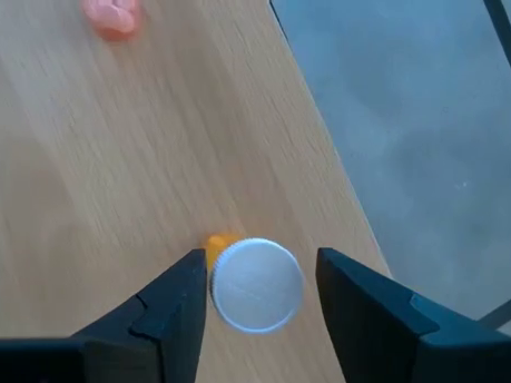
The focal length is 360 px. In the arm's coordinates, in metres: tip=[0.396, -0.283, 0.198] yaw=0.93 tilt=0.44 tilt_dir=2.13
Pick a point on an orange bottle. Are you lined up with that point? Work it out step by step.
Orange bottle: at (253, 283)
Where the gripper would land: (267, 262)
Error right in the picture ≈ -0.007 m
Error up in the picture ≈ -0.004 m
Picture right, in the arm's axes = (cos(yaw), sin(yaw)) = (cos(0.93), sin(0.93)) = (0.598, 0.802)
Picture up, in the arm's axes = (-sin(yaw), cos(yaw)) = (-0.802, 0.598)
Move = error right × picture right + error up × picture up = -0.007 × (0.598, 0.802) + (-0.004) × (-0.802, 0.598) = (-0.001, -0.008) m
New position = tip + move = (0.396, -0.283) + (-0.001, -0.008) = (0.395, -0.291) m
Distance to move = √((-0.001)² + (-0.008)²) = 0.008 m
Lined up (within 0.02 m)? 0.008 < 0.02, so yes
